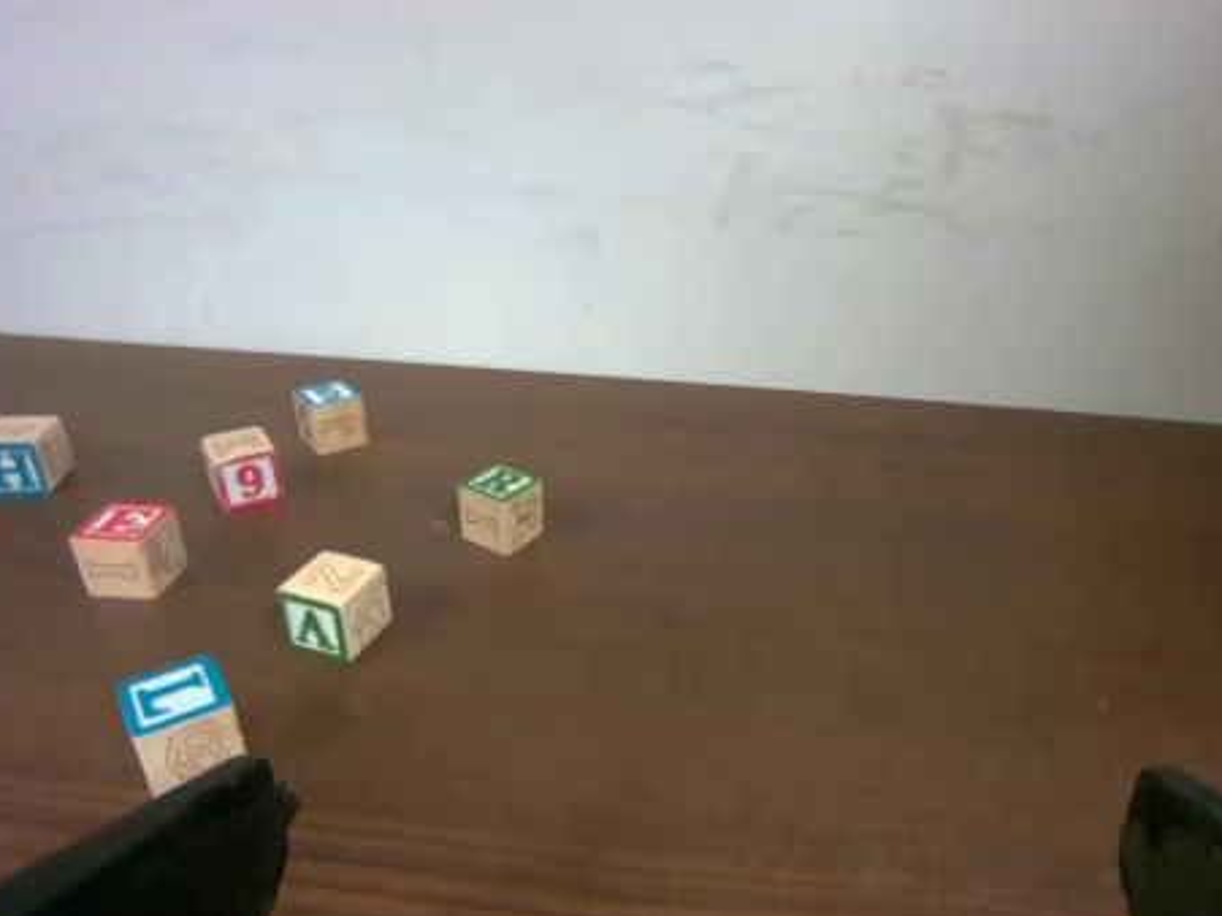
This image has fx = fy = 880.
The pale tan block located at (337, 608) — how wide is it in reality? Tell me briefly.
Roughly 4.6 cm.
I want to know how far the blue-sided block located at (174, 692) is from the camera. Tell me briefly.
It's roughly 29.4 cm from the lens.
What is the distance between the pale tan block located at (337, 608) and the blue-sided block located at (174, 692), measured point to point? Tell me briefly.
Just about 6.3 cm.
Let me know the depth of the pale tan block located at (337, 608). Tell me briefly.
I'd estimate 34.2 cm.
